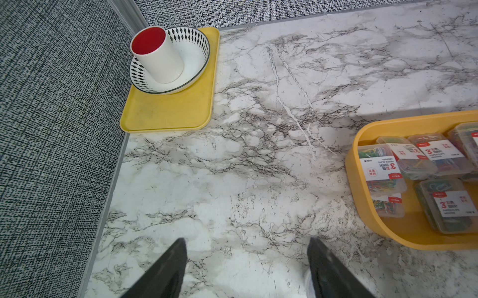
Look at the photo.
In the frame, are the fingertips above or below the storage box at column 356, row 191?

below

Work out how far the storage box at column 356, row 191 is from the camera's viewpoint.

about 253 mm

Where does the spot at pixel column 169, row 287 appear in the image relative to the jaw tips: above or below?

below

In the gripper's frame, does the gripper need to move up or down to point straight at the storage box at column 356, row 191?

down

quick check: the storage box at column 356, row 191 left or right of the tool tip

right

